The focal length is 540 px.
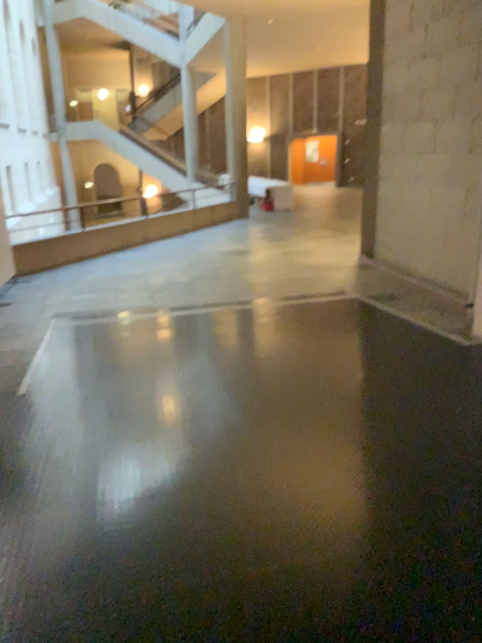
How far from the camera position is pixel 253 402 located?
353 cm

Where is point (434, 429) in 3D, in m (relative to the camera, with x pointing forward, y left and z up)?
(3.02, -1.08, -0.64)

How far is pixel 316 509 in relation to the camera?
2.37 m

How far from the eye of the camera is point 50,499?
2.54 meters

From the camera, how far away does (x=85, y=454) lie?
2.94 meters

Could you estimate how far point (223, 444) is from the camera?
300cm

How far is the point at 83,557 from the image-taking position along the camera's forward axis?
214 cm

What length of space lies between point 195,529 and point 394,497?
0.90 meters

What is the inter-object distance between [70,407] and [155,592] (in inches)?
75.3

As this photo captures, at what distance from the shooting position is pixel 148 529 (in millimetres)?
2287

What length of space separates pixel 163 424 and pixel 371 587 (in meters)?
1.69

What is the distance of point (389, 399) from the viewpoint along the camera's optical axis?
11.2 feet

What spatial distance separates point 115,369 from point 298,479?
2098 millimetres

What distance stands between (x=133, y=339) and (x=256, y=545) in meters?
2.99

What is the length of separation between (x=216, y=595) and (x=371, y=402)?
5.97 feet

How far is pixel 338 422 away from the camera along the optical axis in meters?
3.19

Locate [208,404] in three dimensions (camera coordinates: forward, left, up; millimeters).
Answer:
(3541, 207, -588)

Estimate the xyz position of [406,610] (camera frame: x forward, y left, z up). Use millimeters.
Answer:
(1808, -557, -988)
